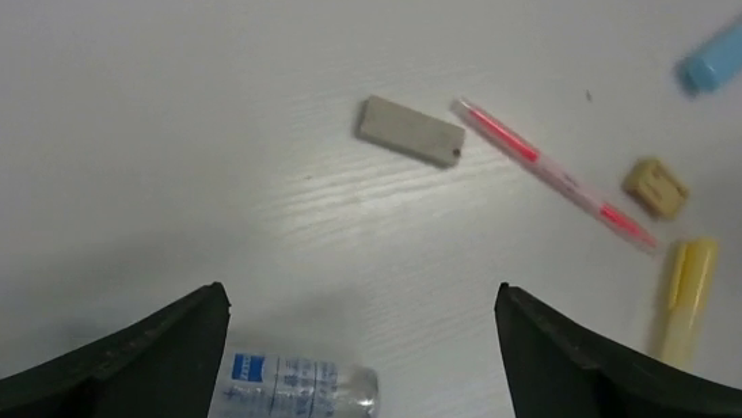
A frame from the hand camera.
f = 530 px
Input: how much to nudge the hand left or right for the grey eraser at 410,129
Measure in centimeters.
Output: Roughly 2.2 cm to the right.
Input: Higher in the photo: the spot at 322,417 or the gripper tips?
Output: The gripper tips are higher in the photo.
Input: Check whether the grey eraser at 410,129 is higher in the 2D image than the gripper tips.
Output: Yes.
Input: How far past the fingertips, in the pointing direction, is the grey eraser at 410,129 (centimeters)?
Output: 13.6 cm forward.
